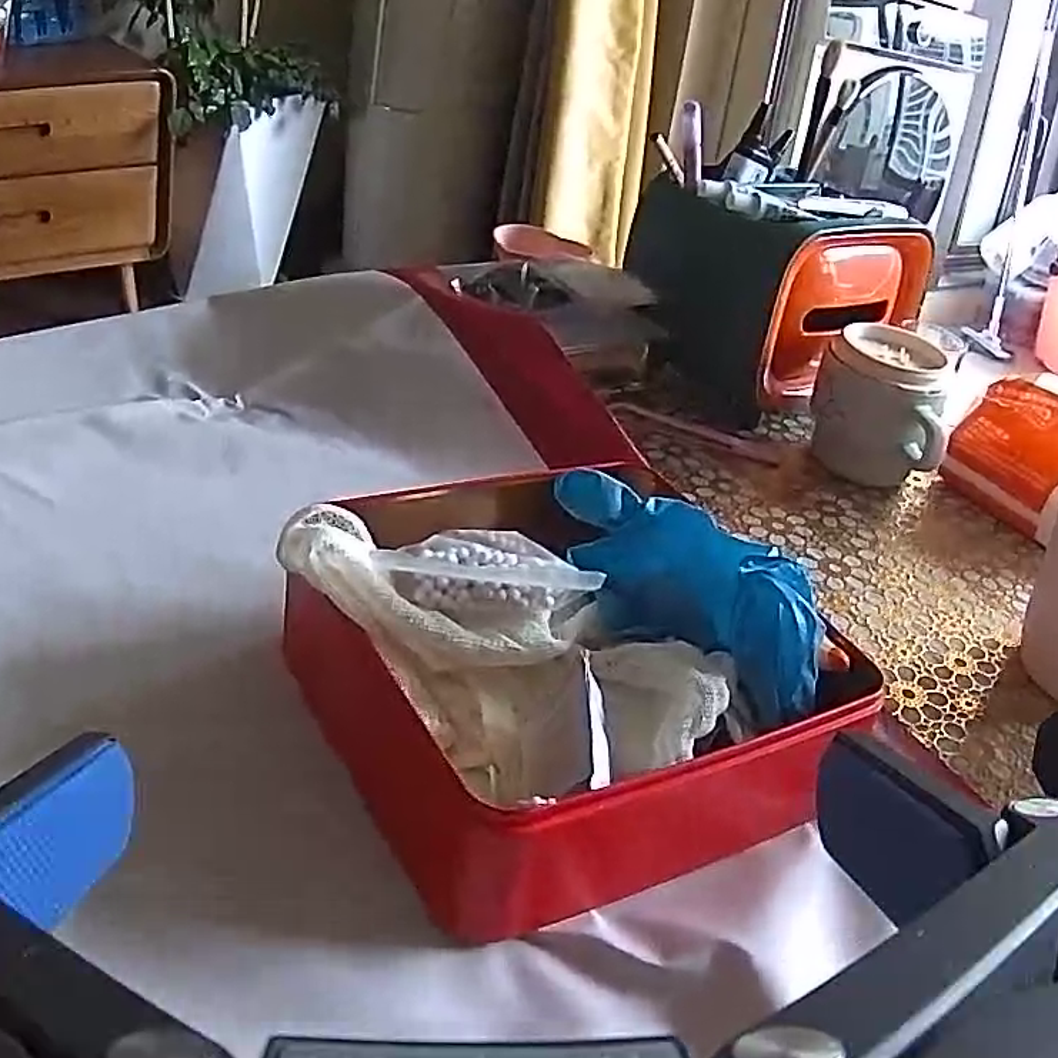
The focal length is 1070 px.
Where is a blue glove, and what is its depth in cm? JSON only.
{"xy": [704, 588], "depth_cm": 38.0}
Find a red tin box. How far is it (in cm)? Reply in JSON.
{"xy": [490, 871], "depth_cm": 30.5}
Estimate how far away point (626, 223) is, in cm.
179.9
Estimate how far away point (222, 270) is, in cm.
182.3
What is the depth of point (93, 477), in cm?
52.8
